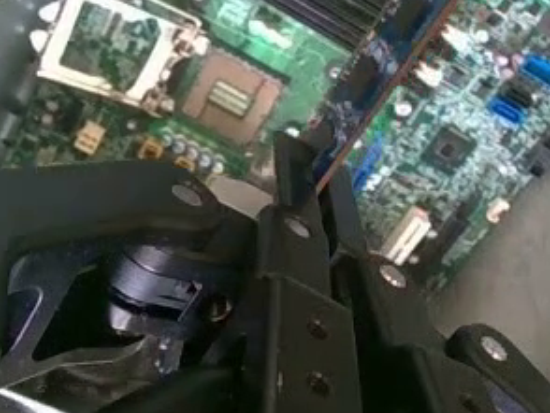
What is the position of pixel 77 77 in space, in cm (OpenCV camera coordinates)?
(-9.4, -6.1, 35.2)

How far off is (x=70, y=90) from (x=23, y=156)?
1.82 inches

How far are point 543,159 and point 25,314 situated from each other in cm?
33.2

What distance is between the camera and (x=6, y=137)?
38.3cm

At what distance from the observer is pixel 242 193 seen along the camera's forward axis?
135 mm

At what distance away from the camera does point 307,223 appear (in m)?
0.134

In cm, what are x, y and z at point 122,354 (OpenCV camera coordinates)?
(-2.2, 2.1, 10.5)

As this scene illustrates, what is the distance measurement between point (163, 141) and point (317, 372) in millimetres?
299

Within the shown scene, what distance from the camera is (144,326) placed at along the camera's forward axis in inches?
4.28

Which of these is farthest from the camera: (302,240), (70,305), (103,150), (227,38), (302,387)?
(103,150)

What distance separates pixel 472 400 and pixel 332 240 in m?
0.051

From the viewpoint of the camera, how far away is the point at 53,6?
1.058 feet

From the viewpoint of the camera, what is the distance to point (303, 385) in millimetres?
81

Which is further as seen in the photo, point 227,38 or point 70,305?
point 227,38

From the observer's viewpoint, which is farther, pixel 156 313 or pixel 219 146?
pixel 219 146

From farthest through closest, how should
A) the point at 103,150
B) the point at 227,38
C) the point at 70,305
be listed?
the point at 103,150 → the point at 227,38 → the point at 70,305

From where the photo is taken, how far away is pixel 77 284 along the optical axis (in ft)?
0.342

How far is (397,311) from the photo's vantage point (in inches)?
4.55

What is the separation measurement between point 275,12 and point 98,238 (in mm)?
270

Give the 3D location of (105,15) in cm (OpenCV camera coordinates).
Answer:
(-8.1, -9.1, 35.1)

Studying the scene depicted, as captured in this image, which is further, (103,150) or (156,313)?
(103,150)

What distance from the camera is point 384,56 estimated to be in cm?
14.5
